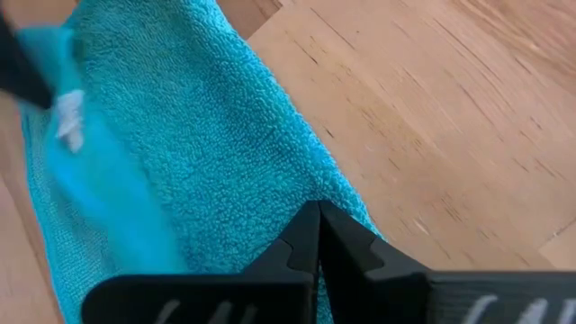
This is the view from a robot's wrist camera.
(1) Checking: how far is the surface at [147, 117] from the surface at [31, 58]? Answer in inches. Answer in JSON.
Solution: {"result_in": 3.0}
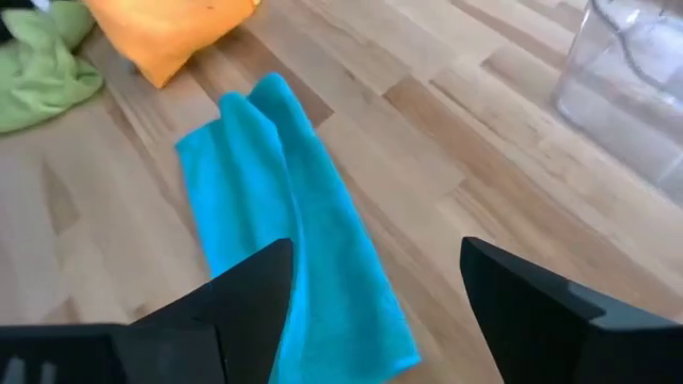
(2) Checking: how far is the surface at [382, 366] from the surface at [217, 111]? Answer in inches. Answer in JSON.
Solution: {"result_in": 11.8}
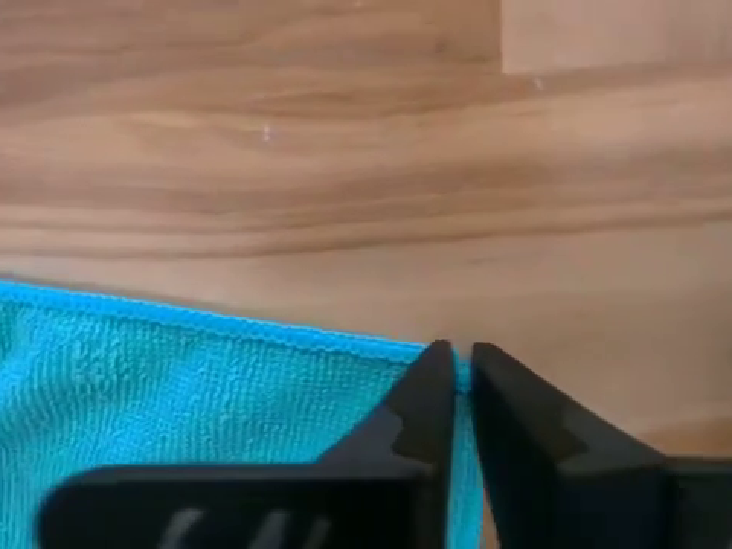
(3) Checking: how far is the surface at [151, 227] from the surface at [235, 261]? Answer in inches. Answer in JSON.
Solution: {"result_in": 0.8}
